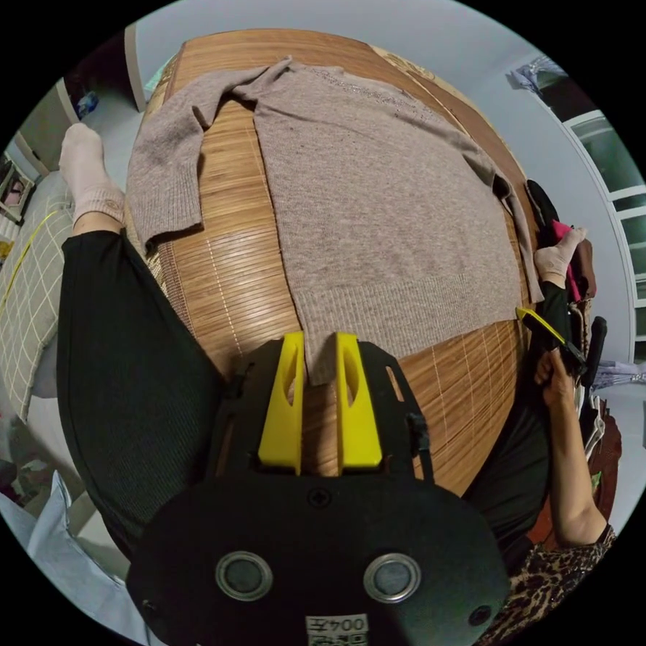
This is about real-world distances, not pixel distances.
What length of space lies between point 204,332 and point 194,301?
3.5cm

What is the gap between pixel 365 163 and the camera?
0.267 meters

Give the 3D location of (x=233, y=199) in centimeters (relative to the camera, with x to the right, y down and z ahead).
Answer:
(-10.8, -15.1, 21.0)

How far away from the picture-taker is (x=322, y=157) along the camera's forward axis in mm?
246

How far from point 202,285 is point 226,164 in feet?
0.564

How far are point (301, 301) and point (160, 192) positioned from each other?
0.227m

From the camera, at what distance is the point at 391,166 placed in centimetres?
28.4

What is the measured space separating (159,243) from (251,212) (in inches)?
4.53

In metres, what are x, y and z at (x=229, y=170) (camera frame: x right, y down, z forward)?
(-0.120, -0.202, 0.209)

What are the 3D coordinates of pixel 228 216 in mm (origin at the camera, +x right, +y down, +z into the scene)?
(-109, -127, 208)

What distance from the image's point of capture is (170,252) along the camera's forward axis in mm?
187

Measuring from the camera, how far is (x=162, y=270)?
187mm

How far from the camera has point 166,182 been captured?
0.173 metres

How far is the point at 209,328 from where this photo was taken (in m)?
0.193

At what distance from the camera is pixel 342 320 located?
0.216m

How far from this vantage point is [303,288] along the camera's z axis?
22.0 centimetres
